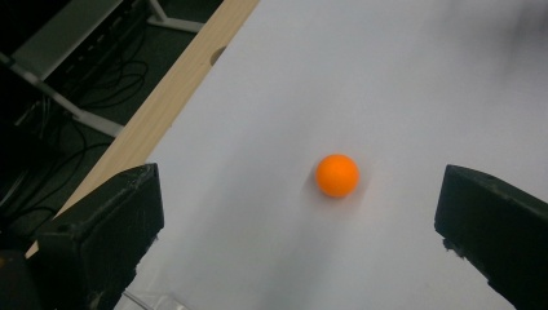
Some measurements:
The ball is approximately 41 mm in width.
